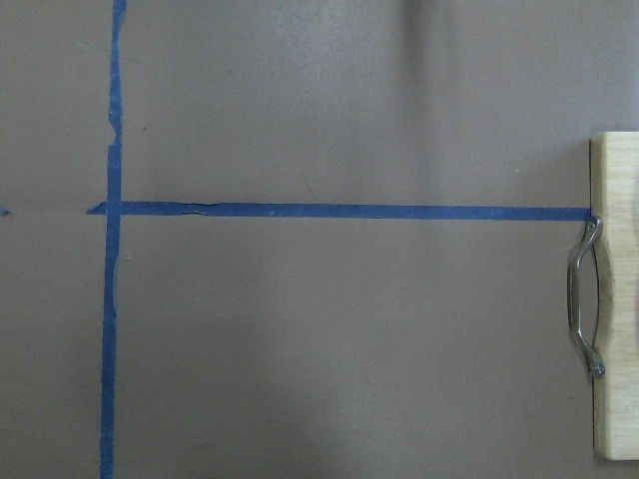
wooden board pixel	<619, 298>
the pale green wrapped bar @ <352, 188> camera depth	not in frame
point <306, 166> depth from viewpoint	33.9 cm
